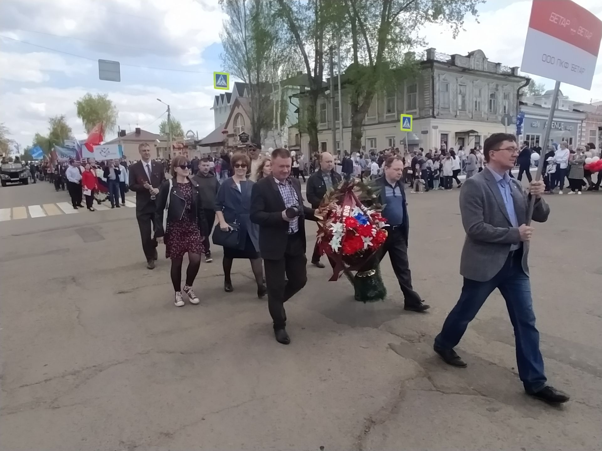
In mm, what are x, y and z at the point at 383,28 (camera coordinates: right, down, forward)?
(4936, -11855, 27594)

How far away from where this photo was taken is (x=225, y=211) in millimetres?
5816

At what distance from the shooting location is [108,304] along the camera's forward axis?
233 inches

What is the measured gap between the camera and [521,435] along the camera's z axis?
2.97m

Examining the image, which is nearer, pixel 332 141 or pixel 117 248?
pixel 117 248

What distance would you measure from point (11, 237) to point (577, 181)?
17221 mm

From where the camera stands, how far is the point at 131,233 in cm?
1124

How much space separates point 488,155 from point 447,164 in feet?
53.6

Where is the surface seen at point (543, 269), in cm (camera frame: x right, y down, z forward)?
(351, 64, 666)

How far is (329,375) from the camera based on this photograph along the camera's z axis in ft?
12.6

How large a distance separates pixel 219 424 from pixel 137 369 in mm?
1249

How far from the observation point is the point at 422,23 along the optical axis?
2844cm

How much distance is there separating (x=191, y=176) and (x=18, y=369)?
337 centimetres

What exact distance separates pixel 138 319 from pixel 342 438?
3176mm

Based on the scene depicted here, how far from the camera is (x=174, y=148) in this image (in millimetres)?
17672

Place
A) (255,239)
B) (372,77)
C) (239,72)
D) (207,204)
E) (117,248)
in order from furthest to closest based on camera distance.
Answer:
(239,72), (372,77), (117,248), (207,204), (255,239)

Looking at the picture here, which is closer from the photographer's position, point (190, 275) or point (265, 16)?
point (190, 275)

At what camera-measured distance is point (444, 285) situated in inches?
241

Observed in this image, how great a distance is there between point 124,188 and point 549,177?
15.9 meters

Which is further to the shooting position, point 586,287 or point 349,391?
point 586,287

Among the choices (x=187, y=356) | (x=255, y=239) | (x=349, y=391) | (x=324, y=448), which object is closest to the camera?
(x=324, y=448)

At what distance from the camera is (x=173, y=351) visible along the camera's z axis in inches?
174

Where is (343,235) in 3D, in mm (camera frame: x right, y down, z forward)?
(407, 101, 4441)
